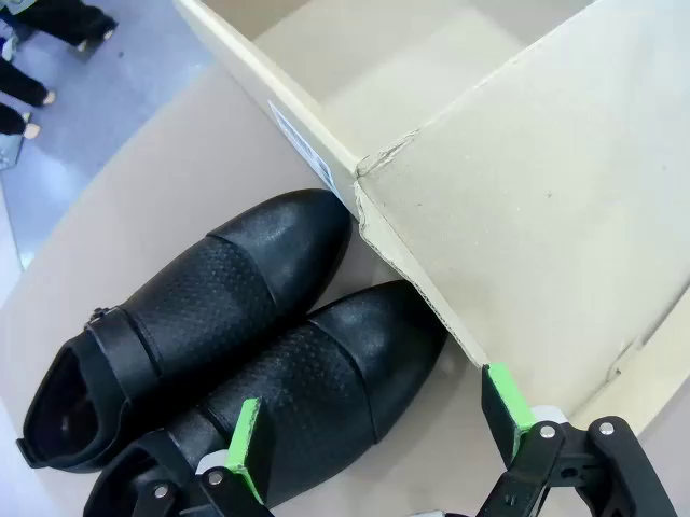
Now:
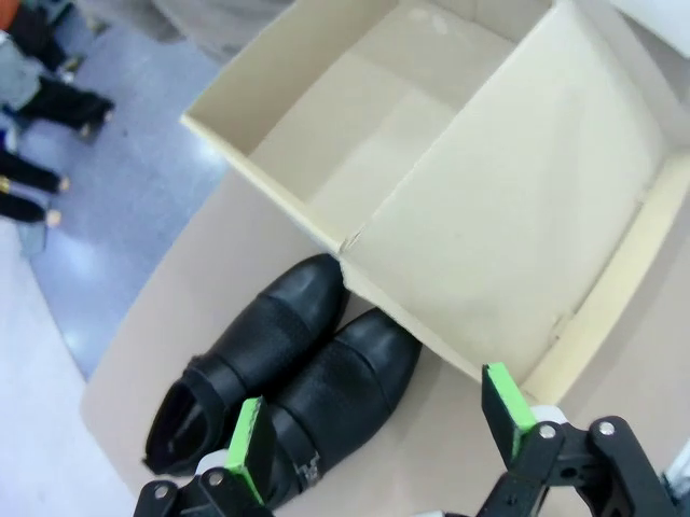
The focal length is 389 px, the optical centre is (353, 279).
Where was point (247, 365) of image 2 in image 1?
[167, 339]
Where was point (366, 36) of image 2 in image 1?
out of view
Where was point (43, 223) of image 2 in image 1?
[20, 136]
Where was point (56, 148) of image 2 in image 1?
[50, 61]
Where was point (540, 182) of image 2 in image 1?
[651, 153]
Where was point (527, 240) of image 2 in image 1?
[624, 229]
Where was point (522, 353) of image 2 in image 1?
[573, 387]
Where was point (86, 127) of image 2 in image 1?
[84, 44]
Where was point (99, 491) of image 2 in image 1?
hidden
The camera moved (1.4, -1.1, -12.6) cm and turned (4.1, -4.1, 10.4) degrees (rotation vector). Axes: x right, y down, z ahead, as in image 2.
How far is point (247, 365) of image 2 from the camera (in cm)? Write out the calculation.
Match in image 1: (167, 339)
Lens distortion: too large to triangulate
Estimated depth ≈ 32.3 cm
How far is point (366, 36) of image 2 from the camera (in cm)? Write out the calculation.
Match in image 1: out of view, so can't triangulate
Estimated depth ≈ 42.8 cm
